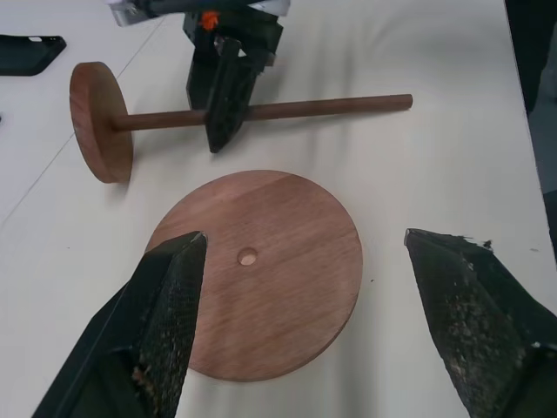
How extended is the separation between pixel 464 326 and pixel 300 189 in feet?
0.558

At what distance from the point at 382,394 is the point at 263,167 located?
17.0 centimetres

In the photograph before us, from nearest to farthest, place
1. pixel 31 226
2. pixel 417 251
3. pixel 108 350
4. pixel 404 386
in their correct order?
pixel 108 350, pixel 417 251, pixel 404 386, pixel 31 226

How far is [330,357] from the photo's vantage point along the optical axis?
0.598 ft

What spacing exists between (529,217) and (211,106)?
0.224 m

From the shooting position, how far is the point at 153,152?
292 mm

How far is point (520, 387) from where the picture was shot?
59 millimetres

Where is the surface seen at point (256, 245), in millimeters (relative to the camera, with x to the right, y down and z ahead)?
(-14, 21, 216)

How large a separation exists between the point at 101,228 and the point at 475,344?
25.4cm

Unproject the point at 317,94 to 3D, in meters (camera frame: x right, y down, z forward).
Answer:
(0.034, -0.104, 0.306)

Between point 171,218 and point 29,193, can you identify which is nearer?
point 171,218

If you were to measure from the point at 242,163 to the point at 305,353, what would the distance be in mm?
152

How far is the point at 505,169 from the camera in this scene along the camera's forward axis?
237 millimetres

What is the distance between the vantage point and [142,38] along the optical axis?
1.342ft

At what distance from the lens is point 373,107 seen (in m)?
0.277

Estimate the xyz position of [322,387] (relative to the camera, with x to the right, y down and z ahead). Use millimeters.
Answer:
(22, 91, 175)

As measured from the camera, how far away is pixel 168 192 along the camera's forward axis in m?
0.265

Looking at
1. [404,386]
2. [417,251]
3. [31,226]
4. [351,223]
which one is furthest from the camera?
[31,226]

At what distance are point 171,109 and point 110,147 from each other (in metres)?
0.095

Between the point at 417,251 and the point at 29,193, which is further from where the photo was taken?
the point at 29,193

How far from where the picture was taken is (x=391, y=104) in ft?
0.907

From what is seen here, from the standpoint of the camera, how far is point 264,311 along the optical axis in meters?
0.192
